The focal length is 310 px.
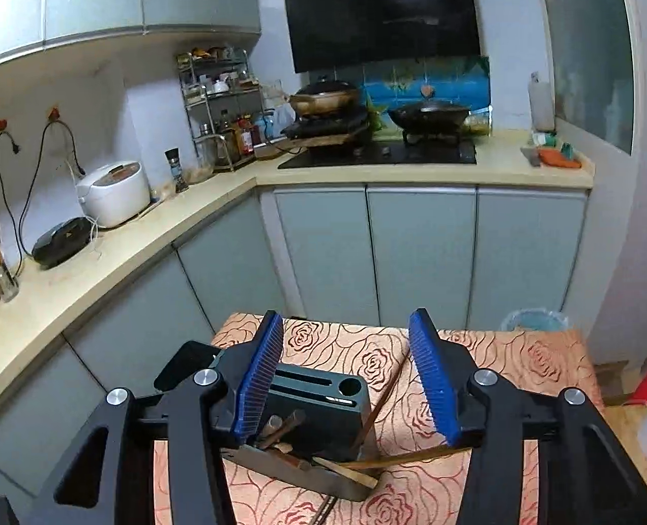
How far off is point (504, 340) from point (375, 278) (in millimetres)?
776

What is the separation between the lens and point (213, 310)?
1024mm

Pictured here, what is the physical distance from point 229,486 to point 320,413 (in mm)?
210

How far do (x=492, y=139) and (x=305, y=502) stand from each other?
4.545ft

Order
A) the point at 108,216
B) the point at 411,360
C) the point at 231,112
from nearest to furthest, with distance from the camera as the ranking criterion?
1. the point at 411,360
2. the point at 108,216
3. the point at 231,112

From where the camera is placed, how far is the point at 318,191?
1080 mm

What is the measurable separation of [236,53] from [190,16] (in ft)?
1.366

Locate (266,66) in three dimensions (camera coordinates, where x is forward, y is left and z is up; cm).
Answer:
(141.1, 32.0, 102.9)

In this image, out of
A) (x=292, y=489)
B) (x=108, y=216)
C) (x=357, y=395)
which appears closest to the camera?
(x=357, y=395)

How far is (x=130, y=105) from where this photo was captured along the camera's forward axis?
0.955 meters

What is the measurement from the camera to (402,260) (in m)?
1.100

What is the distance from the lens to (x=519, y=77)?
0.985 metres

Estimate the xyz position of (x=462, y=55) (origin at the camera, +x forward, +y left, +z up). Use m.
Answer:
(0.964, -0.546, 0.827)

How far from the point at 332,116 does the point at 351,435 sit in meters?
1.141

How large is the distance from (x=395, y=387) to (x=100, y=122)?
1.502 metres

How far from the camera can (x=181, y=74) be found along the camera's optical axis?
112.2 centimetres

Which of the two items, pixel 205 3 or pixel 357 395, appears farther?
pixel 205 3

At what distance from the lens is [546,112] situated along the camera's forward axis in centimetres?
93.7

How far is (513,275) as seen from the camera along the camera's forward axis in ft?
3.104

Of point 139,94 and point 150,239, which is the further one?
point 139,94

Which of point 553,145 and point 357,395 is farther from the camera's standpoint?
point 553,145

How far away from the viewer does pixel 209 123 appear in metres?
1.261

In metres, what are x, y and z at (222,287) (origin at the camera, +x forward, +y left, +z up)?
(1.059, 0.354, -0.090)
